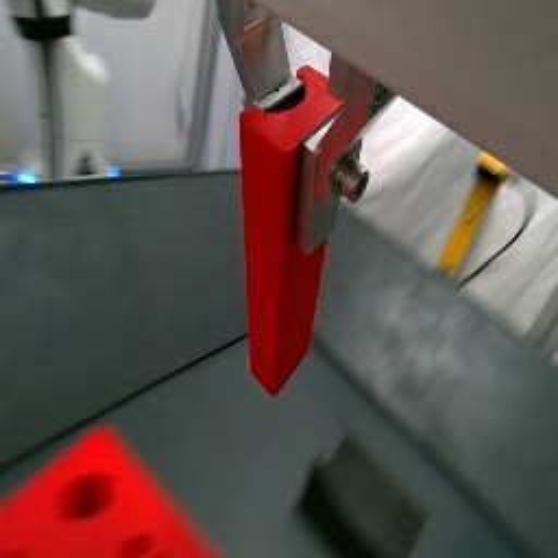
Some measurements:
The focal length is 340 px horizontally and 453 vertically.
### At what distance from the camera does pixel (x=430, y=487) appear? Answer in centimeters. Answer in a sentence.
From where the picture was taken, pixel (x=430, y=487) is about 48.7 centimeters away.

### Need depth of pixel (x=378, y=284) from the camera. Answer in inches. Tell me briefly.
The distance between the lens and pixel (x=378, y=284) is 24.8 inches.

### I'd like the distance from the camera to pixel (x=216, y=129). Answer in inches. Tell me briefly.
The camera sees pixel (x=216, y=129) at a depth of 41.0 inches.

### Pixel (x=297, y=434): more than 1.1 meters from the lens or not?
nope

